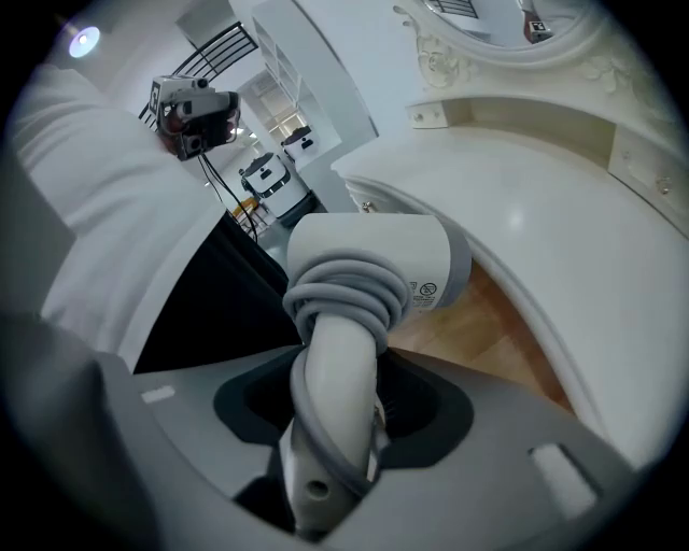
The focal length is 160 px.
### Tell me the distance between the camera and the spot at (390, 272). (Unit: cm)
8.3 centimeters

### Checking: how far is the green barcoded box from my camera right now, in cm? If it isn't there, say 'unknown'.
unknown

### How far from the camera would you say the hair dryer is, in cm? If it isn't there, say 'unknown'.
8.1 centimeters

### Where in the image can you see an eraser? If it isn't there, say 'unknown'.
unknown

